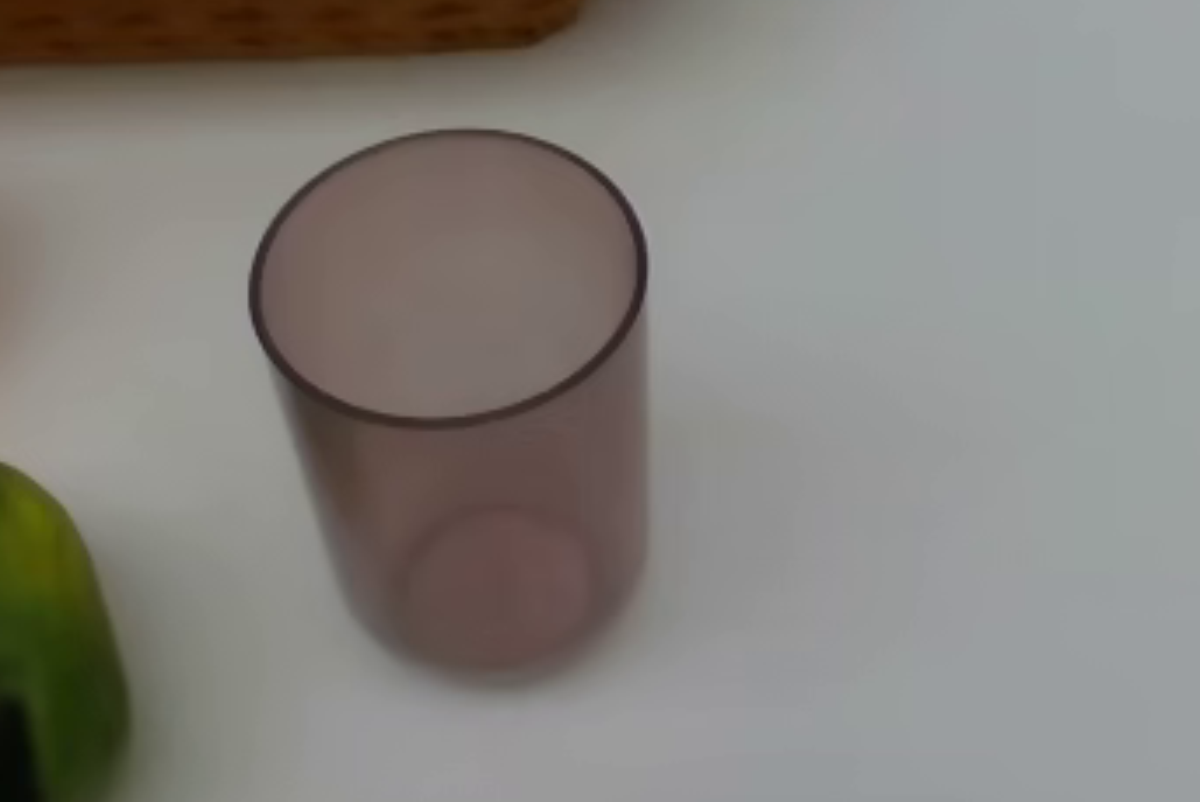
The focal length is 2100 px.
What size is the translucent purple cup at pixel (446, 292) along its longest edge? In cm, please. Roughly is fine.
11 cm

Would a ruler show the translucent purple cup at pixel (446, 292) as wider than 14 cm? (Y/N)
N

